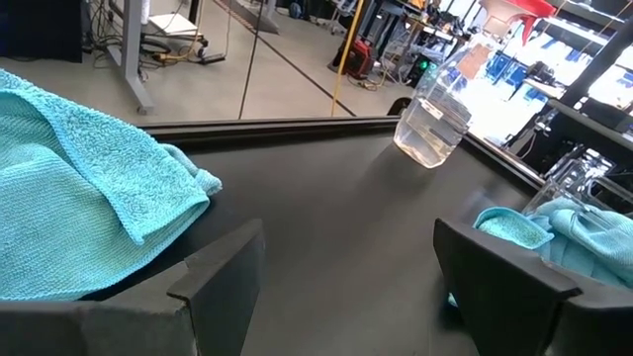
Sideways, where's the blue towel at (104, 191) compared to the fingertips?
Answer: Left: 0.145 m
Estimate the distance between the camera and the blue towel at (104, 191).
Answer: 0.200 m
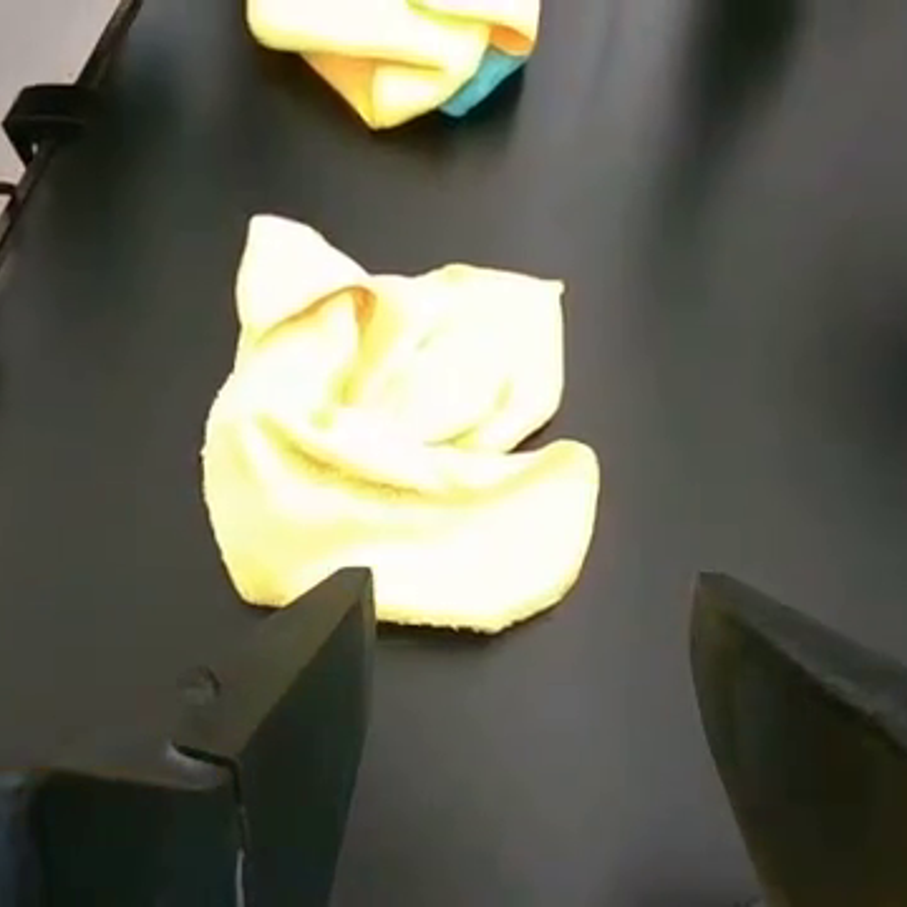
Sideways, where's the yellow towel at (394, 381) compared to the fingertips?
Answer: Left: 0.038 m
Estimate the distance between the camera and the blue towel at (500, 64).
Answer: 0.410 m
